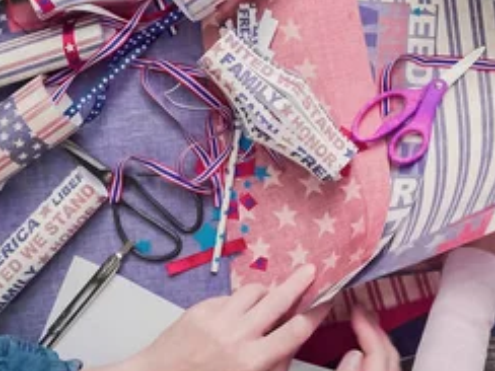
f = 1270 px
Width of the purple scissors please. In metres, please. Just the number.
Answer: 0.052
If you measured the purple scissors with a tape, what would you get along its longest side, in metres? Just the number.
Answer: 0.123
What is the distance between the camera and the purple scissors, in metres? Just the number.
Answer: 1.001
